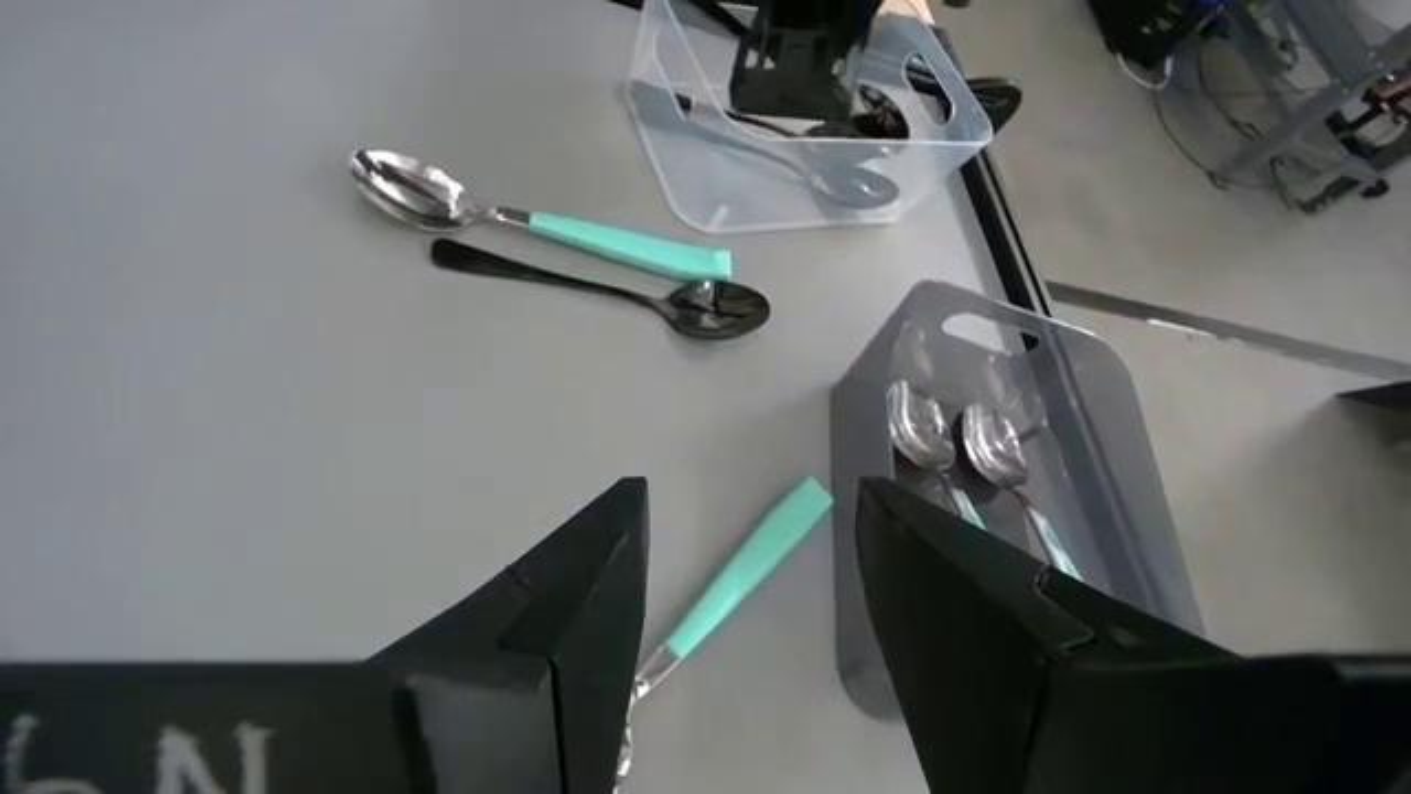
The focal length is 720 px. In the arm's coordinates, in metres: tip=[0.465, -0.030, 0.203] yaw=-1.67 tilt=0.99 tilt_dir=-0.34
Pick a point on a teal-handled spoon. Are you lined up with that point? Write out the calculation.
Teal-handled spoon: at (748, 561)
Where the gripper would land if lowered straight down: (551, 718)
Error right in the picture ≈ 0.077 m
Error up in the picture ≈ 0.066 m
Picture right, in the arm's axes = (cos(yaw), sin(yaw)) = (cos(-1.67), sin(-1.67)) = (-0.099, -0.995)
Picture up, in the arm's axes = (-sin(yaw), cos(yaw)) = (0.995, -0.099)
Move = error right * picture right + error up * picture up = 0.077 * (-0.099, -0.995) + 0.066 * (0.995, -0.099) = (0.058, -0.083) m
New position = tip + move = (0.465, -0.030) + (0.058, -0.083) = (0.523, -0.113) m
Distance to move = sqrt(0.058^2 + (-0.083)^2) = 0.101 m
Lined up (within 0.02 m)? 0.101 >= 0.02, so no
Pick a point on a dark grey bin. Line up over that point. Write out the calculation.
Dark grey bin: at (1103, 444)
Where the gripper would land if lowered straight down: (551, 718)
Error right in the picture ≈ 0.270 m
Error up in the picture ≈ 0.141 m
Picture right, in the arm's axes = (cos(yaw), sin(yaw)) = (cos(-1.67), sin(-1.67)) = (-0.099, -0.995)
Picture up, in the arm's axes = (-sin(yaw), cos(yaw)) = (0.995, -0.099)
Move = error right * picture right + error up * picture up = 0.270 * (-0.099, -0.995) + 0.141 * (0.995, -0.099) = (0.114, -0.283) m
New position = tip + move = (0.465, -0.030) + (0.114, -0.283) = (0.579, -0.313) m
Distance to move = sqrt(0.114^2 + (-0.283)^2) = 0.305 m
Lined up before the move (within 0.02 m)? 0.305 >= 0.02, so no
